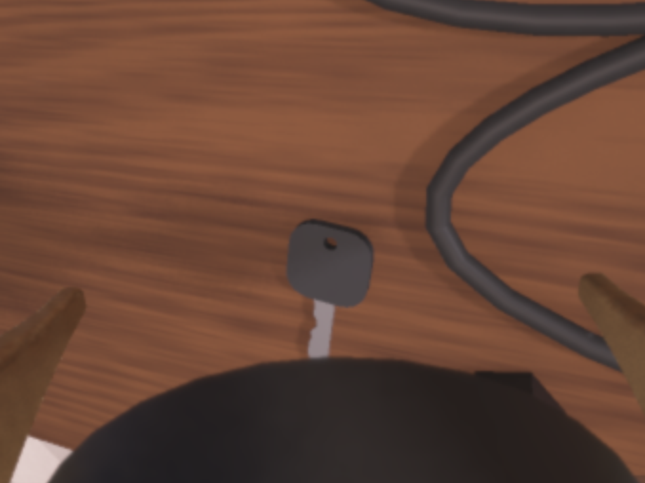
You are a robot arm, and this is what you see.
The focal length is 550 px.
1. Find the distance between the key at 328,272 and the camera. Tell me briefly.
The key at 328,272 appears at a camera distance of 157 millimeters.
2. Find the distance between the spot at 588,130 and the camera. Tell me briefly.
The spot at 588,130 appears at a camera distance of 122 millimeters.
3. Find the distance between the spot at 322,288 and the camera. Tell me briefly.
The spot at 322,288 appears at a camera distance of 160 millimeters.
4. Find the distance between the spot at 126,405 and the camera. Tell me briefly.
The spot at 126,405 appears at a camera distance of 217 millimeters.
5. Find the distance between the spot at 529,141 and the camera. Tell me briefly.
The spot at 529,141 appears at a camera distance of 127 millimeters.
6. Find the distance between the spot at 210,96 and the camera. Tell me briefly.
The spot at 210,96 appears at a camera distance of 147 millimeters.
